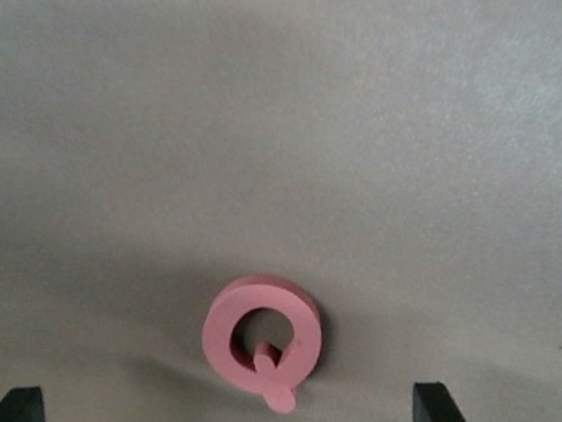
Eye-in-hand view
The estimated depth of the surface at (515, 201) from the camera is 173 millimeters.
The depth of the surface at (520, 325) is 181 millimeters.
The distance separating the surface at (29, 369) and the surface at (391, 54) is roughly 137 millimeters.
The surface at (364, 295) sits 179 millimeters from the camera.
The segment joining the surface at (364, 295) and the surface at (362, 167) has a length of 37 millimeters.
